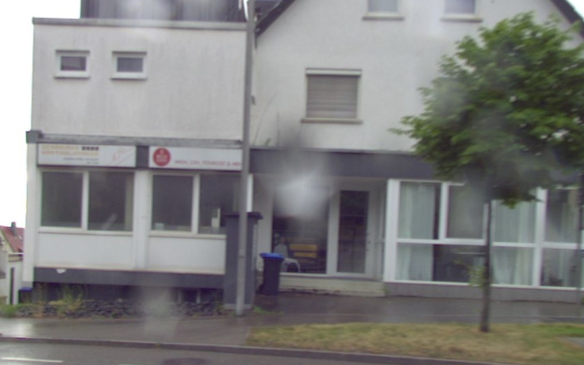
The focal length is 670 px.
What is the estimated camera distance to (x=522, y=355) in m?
8.63

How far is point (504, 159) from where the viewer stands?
9.56 metres

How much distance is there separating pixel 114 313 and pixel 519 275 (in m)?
9.57

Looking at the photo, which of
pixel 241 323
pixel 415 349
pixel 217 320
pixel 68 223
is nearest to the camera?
pixel 415 349

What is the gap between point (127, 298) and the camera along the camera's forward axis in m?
16.0

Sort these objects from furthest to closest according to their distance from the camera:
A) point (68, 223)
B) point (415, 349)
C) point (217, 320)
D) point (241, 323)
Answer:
point (68, 223), point (217, 320), point (241, 323), point (415, 349)

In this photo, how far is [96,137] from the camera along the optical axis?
16408 mm

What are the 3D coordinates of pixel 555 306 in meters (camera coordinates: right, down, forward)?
(6.14, 2.85, 16.20)

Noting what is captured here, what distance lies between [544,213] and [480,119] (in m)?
7.65

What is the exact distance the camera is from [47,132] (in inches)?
645

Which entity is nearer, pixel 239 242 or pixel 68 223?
pixel 239 242

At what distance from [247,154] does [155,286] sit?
4551 mm

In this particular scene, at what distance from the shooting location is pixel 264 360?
9.13 m

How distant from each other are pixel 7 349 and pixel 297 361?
4777mm

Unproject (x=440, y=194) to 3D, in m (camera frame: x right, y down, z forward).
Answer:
(3.47, 0.32, 16.33)

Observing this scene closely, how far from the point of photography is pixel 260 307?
44.9 ft

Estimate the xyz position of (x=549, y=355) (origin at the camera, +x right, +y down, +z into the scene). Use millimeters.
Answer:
(3192, 2108, 8539)

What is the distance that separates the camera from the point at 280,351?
31.2ft

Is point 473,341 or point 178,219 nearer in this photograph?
point 473,341

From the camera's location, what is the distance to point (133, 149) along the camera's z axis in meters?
16.0

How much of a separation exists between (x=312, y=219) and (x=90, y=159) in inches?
313

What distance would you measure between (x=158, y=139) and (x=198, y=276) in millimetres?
3398
